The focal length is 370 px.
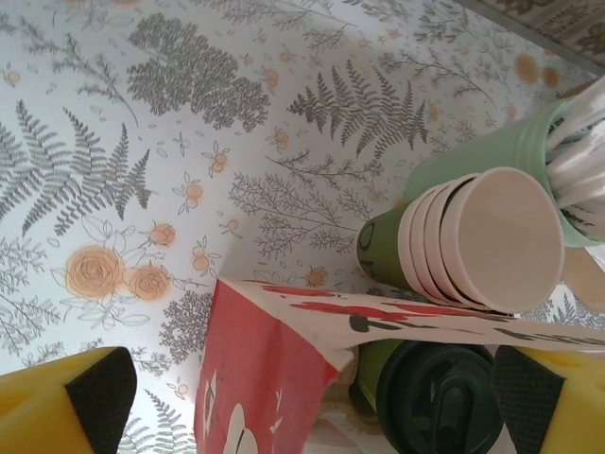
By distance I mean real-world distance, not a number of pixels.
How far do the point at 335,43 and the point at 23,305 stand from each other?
1.173 feet

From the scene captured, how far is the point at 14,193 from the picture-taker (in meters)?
0.27

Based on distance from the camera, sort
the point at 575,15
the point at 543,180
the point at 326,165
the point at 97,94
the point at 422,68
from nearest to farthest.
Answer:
1. the point at 543,180
2. the point at 97,94
3. the point at 326,165
4. the point at 422,68
5. the point at 575,15

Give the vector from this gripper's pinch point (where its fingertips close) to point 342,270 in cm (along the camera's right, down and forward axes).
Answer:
(3.3, 0.6, 26.0)

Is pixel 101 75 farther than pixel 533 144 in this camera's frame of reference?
Yes

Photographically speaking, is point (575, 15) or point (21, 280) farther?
point (575, 15)

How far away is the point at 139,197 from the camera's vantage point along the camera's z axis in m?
0.30

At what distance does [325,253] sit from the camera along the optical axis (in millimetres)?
349

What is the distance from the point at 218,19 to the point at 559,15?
438mm

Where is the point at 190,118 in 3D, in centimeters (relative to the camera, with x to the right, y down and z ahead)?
(-10.0, -9.5, 32.0)

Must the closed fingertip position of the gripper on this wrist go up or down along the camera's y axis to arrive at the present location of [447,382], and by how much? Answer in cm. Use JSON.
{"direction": "down", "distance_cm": 6.2}

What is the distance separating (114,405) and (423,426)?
0.651 ft

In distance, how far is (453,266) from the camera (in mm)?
212

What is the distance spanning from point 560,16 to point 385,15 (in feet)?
0.84

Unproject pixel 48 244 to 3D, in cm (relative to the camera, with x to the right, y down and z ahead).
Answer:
(-19.5, 1.3, 27.6)

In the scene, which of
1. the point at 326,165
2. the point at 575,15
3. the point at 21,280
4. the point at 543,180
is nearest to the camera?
the point at 543,180

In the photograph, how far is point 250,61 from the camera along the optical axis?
1.123ft

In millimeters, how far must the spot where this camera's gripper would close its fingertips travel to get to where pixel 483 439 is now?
206

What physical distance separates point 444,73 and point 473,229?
0.27 m

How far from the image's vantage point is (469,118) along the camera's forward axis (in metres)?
0.42

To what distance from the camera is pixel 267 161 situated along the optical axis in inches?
13.33

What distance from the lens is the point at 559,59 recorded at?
485mm

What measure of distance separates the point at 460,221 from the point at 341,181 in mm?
165

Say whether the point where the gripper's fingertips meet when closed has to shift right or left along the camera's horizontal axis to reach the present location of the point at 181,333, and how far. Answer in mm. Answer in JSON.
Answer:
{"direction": "left", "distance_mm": 103}

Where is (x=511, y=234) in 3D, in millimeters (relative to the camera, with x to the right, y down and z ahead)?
(145, 5, 257)

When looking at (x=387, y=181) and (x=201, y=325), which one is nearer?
(x=201, y=325)

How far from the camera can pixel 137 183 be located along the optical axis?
30.1 cm
